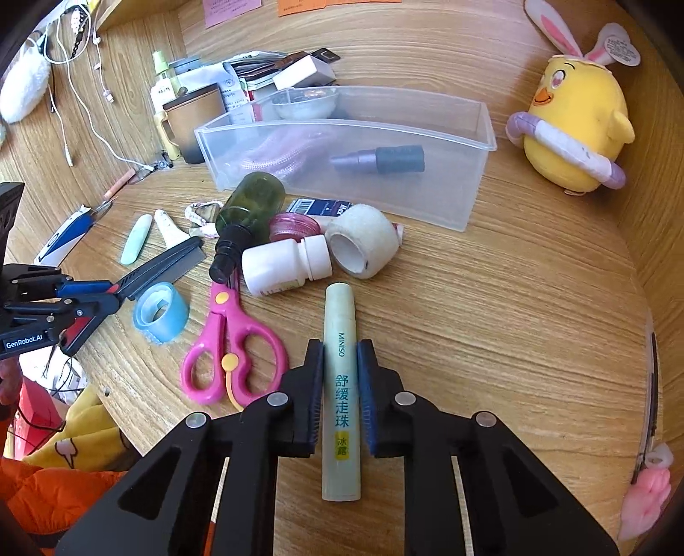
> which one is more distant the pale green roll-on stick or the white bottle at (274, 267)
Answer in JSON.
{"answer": "white bottle"}
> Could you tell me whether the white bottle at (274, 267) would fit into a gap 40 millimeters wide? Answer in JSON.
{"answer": true}
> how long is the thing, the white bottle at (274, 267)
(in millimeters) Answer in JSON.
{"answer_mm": 50}
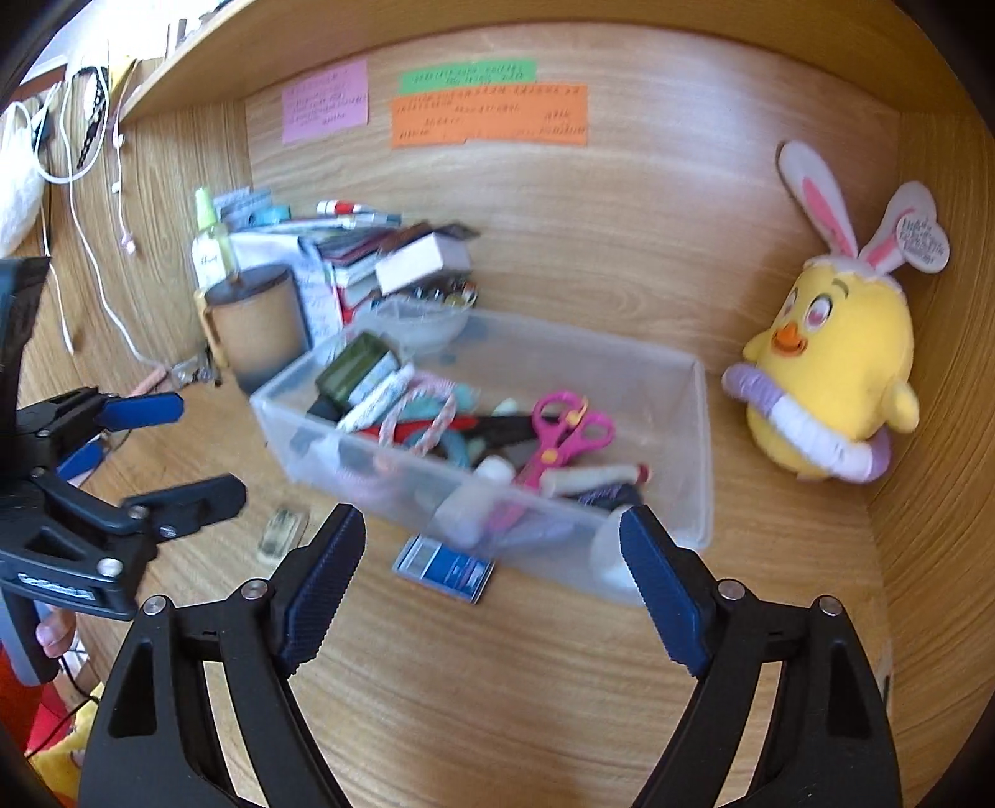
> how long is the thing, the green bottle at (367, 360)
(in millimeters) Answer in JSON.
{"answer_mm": 57}
